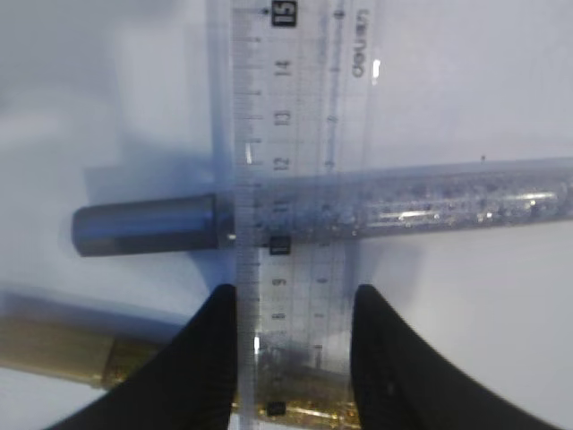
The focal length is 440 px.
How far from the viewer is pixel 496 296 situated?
0.129 m

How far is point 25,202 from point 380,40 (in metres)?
0.092

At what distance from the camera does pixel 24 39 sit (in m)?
0.094

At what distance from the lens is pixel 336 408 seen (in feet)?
0.420

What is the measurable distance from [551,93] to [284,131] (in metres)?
0.065

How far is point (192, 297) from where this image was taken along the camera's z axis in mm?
122

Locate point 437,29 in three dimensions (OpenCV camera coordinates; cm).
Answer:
(3.4, -3.8, 10.0)

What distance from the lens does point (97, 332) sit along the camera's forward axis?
122 mm

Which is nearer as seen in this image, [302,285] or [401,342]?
[401,342]

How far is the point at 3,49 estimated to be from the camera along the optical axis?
0.094 meters

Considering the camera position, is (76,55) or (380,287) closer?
(76,55)

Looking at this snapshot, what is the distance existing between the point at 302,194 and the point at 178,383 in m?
0.049

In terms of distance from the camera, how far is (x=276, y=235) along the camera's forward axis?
10.5cm

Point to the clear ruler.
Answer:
(296, 175)

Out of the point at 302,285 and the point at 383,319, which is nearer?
the point at 383,319

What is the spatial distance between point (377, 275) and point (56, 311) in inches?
3.46

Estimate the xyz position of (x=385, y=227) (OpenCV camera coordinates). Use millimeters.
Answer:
(24, 6, 106)

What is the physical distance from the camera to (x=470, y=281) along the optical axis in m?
0.126
